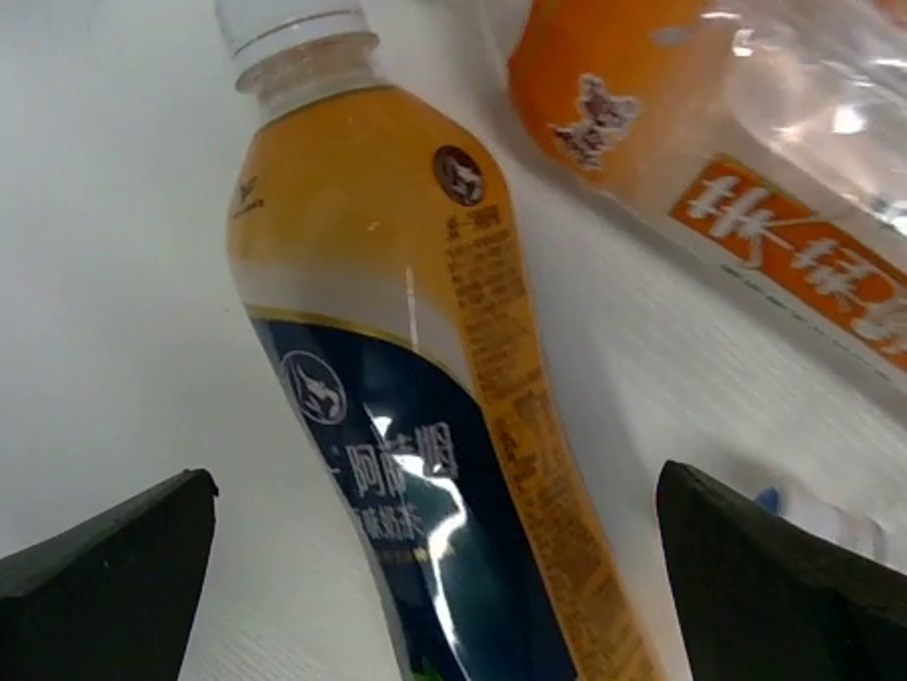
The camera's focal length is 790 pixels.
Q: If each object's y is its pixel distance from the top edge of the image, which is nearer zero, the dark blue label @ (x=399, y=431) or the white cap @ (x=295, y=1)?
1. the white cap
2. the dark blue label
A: 1
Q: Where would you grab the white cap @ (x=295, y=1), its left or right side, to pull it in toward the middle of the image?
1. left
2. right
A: 2
